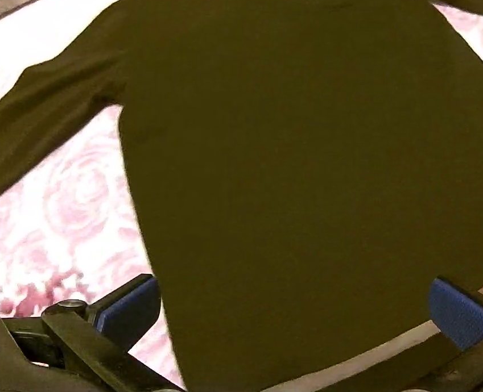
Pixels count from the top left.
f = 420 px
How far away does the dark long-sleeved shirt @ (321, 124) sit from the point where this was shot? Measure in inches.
17.7in
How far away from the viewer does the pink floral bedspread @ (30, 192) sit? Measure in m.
0.472m
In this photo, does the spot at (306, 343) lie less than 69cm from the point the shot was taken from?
Yes
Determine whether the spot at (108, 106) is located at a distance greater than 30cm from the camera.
Yes
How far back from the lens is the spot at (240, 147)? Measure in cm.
45.2cm
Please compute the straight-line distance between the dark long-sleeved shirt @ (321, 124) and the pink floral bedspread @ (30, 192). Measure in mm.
361mm
